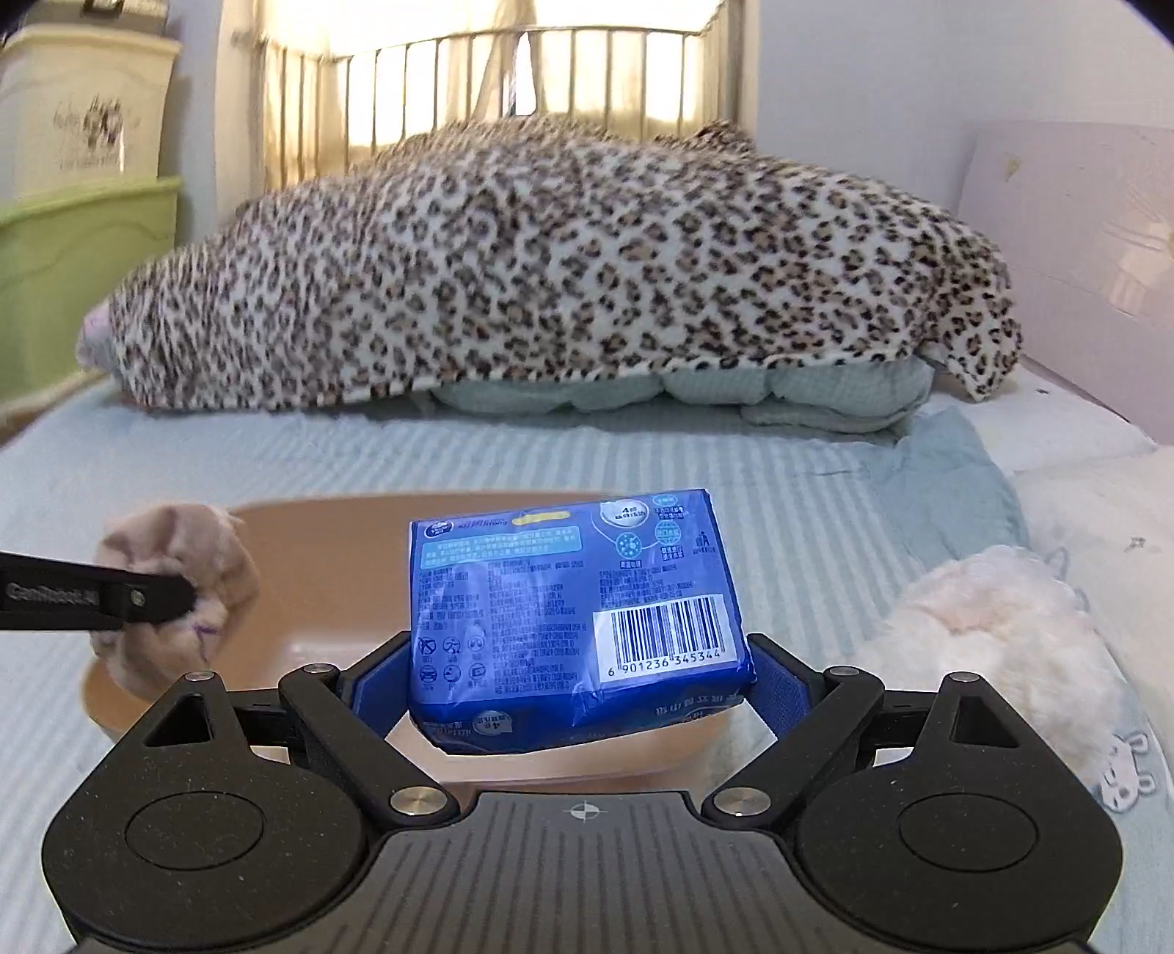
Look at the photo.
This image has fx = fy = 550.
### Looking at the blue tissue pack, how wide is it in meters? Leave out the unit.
0.080

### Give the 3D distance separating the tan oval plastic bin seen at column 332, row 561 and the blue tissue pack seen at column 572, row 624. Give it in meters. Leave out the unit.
0.270

